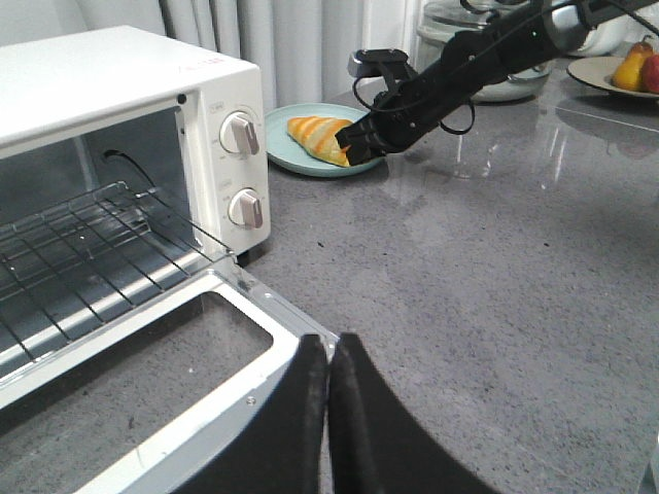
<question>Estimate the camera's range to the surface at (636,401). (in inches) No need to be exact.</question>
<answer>15 inches.</answer>
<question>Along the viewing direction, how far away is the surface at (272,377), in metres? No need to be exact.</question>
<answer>0.37 metres.</answer>
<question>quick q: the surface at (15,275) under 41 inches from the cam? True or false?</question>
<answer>True.</answer>
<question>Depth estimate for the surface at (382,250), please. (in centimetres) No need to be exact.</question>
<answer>54 centimetres.</answer>
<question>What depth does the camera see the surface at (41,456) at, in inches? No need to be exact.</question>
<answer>14 inches.</answer>
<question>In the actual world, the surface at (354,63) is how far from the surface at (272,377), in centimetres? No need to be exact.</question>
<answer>39 centimetres.</answer>
